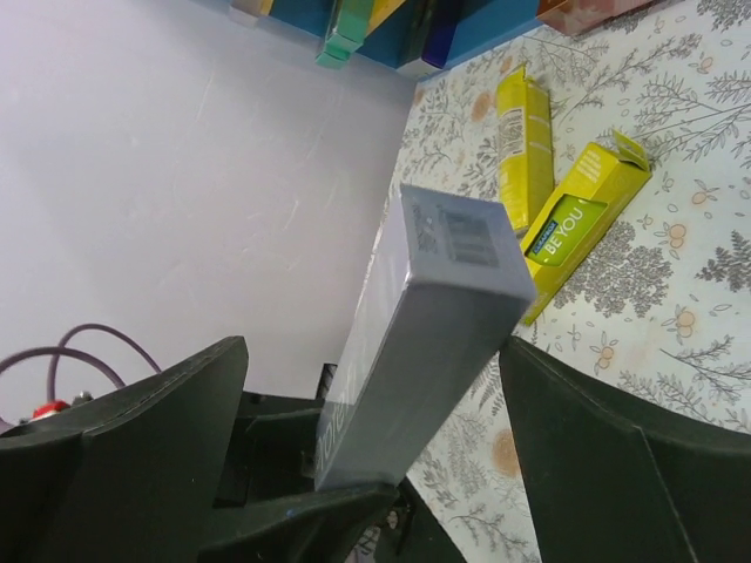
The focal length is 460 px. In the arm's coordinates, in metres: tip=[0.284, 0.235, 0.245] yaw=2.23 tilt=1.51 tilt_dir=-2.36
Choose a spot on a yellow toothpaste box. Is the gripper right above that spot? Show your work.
Yellow toothpaste box: at (525, 141)
Going straight down, the gripper lands at: (378, 347)
Offset right in the image ~ -0.076 m, after correcting for the viewing angle (in raw pixels, the point is right of the landing spot)
Offset up in the image ~ 0.275 m
Image right, in the arm's axes = (cos(yaw), sin(yaw)) = (cos(2.23), sin(2.23)) = (-0.612, 0.790)
Image up, in the arm's axes = (-sin(yaw), cos(yaw)) = (-0.790, -0.612)
Move = offset right * image right + offset up * image up = -0.076 * (-0.612, 0.790) + 0.275 * (-0.790, -0.612) = (-0.171, -0.228) m
Goal = tip + move = (0.284, 0.235) + (-0.171, -0.228) = (0.113, 0.007) m
Length of the move = sqrt((-0.171)**2 + (-0.228)**2) = 0.285 m
Lined up (within 0.02 m)? 0.285 >= 0.02, so no
